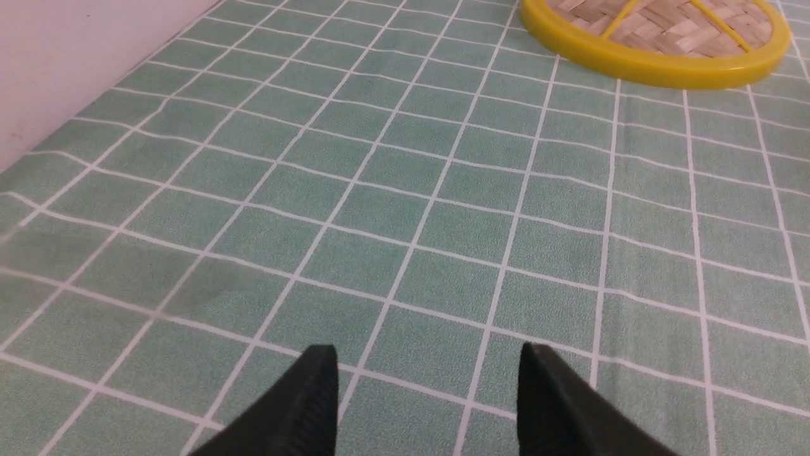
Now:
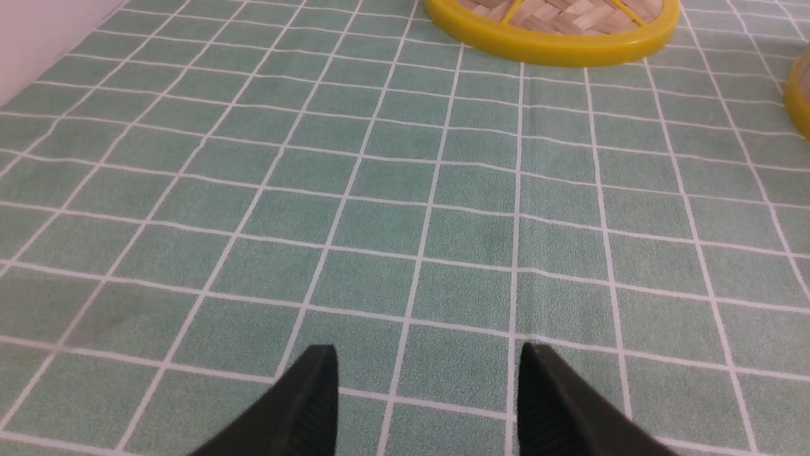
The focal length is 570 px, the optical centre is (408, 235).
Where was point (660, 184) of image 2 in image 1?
[759, 217]
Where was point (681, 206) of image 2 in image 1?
[780, 243]
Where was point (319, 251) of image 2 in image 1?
[405, 248]
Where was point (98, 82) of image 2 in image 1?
[205, 66]
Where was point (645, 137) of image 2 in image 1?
[746, 167]
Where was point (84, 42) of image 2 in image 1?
[194, 27]
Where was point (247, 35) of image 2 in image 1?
[346, 32]
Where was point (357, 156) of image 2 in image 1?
[446, 159]
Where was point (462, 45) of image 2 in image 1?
[557, 57]
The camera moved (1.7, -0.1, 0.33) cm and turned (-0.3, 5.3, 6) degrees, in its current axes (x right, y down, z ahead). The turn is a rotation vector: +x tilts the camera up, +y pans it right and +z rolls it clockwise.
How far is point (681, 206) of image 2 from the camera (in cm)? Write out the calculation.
Same point in image 1: (780, 243)
Lens distortion: small
Corrected for the turn = (780, 243) rotated by (0.3, -5.3, -6) degrees = (708, 205)
Parallax in x = 708 - 681 = 27 px
Pixels from centre = 708 - 408 = 300 px
Depth = (focal length × move right - pixels from centre × move ahead) / parallax = (570 × 1.7 - 300 × 0.33) / 27 = (969 - 99) / 27 = 870 / 27 = 32.2 cm
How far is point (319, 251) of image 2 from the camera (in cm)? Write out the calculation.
Same point in image 1: (405, 248)
Lens distortion: small
Corrected for the turn = (405, 248) rotated by (0.3, -5.3, -6) degrees = (353, 248)
Parallax in x = 353 - 319 = 34 px
Pixels from centre = 353 - 408 = -55 px
Depth = (focal length × move right - pixels from centre × move ahead) / parallax = (570 × 1.7 - (-55) × 0.33) / 34 = (969 - (-18.15)) / 34 = 987.15 / 34 = 29.0 cm
